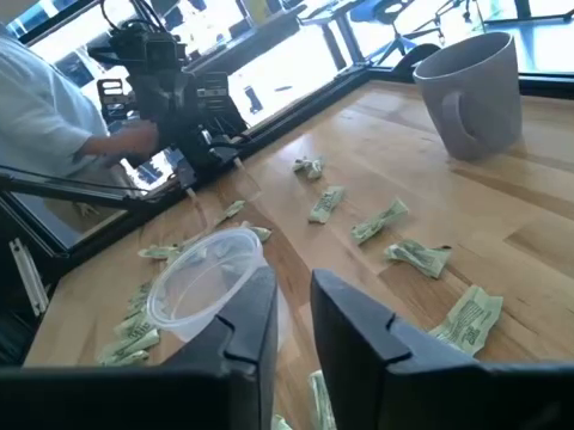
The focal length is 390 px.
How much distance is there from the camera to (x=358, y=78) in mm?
758

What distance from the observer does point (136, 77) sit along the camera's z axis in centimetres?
51.3

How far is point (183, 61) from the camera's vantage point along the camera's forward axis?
57.6cm

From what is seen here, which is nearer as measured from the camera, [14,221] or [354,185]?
[354,185]

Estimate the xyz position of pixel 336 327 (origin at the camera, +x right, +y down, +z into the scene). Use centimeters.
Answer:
(1.0, 2.3, 8.1)

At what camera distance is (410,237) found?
361 millimetres

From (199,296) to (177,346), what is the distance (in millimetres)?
77

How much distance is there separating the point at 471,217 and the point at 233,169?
46.7 cm

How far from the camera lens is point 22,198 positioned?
0.67m

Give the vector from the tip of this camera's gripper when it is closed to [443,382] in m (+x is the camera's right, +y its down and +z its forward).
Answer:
(0.015, 0.000, -0.065)

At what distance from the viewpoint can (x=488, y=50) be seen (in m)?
0.39

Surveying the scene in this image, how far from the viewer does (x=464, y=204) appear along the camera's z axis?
0.36 meters

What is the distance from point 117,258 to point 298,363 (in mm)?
453

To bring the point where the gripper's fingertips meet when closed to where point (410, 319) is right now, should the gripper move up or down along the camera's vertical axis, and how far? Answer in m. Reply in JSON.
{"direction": "down", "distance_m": 0.058}

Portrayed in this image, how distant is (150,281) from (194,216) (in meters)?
0.15

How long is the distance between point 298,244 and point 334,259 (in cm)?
6.0

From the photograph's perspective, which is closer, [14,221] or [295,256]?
[295,256]

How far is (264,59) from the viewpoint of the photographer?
47.67 inches

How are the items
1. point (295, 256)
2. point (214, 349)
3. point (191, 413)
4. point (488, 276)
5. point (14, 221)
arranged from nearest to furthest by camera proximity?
point (191, 413), point (214, 349), point (488, 276), point (295, 256), point (14, 221)

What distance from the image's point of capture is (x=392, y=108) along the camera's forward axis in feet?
1.99

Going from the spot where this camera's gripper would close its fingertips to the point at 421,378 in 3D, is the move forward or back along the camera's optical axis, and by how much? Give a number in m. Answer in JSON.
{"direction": "back", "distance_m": 0.059}

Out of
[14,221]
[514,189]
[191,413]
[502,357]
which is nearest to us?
[191,413]

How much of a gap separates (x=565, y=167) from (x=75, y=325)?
0.59m

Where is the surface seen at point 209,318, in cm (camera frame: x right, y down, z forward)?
(-5.4, 7.2, 26.6)

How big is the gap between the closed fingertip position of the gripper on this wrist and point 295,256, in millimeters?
307

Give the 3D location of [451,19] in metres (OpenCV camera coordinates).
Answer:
(1.347, -1.610, 3.267)
